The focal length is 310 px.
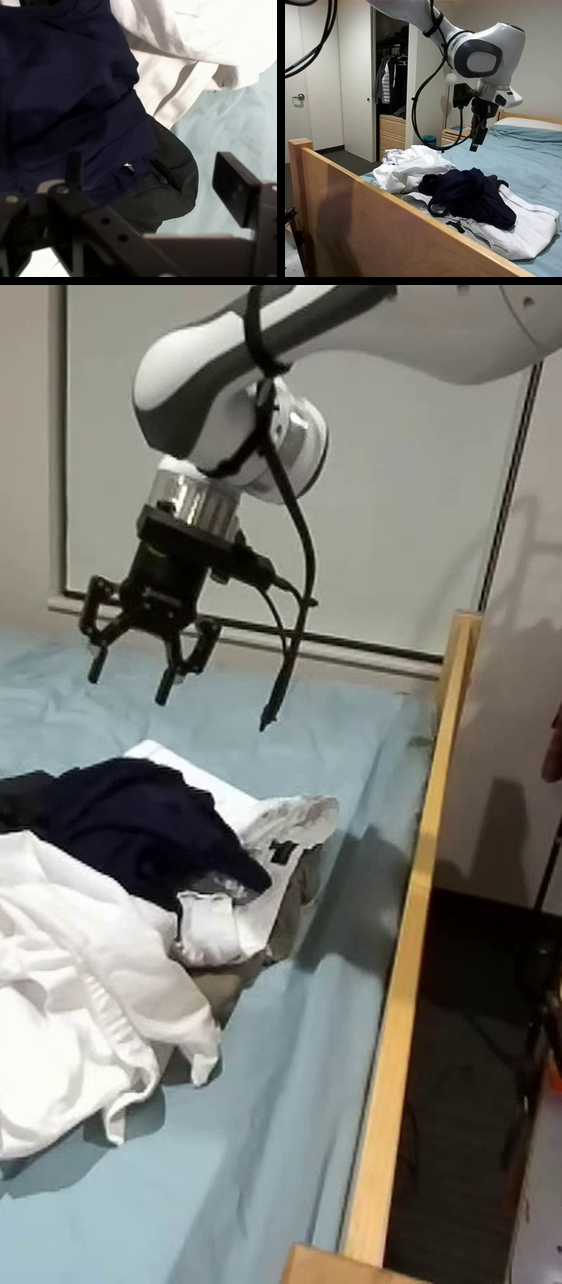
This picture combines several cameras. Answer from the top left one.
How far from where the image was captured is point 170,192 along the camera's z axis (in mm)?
387

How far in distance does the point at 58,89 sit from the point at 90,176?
3.23 inches

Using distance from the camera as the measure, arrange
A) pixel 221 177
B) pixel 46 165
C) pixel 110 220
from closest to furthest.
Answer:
pixel 110 220 → pixel 221 177 → pixel 46 165

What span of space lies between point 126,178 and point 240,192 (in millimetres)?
187

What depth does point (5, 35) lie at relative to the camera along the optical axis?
0.763 feet

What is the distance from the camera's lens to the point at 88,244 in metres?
0.091

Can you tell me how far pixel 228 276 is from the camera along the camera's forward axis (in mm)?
85

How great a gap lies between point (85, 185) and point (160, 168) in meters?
0.146

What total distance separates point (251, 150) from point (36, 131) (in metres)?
0.396

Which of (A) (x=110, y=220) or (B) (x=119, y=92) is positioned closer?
(A) (x=110, y=220)

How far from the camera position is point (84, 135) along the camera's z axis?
262 millimetres

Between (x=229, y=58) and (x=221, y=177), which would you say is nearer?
(x=221, y=177)

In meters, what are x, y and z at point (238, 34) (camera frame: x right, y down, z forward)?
(0.107, -0.113, 0.356)

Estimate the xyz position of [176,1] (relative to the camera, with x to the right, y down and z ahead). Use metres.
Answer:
(0.035, -0.130, 0.302)

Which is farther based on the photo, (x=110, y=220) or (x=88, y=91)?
(x=88, y=91)

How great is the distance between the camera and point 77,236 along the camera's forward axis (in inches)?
3.78

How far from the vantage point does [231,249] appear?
9.6cm

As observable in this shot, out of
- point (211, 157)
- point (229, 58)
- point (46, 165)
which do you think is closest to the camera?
point (46, 165)

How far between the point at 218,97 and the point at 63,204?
41.7 cm

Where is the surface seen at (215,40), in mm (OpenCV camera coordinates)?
(80, -103, 340)

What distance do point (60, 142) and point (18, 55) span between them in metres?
0.077

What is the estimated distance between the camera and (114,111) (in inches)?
10.85

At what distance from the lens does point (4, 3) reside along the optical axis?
27.8 cm
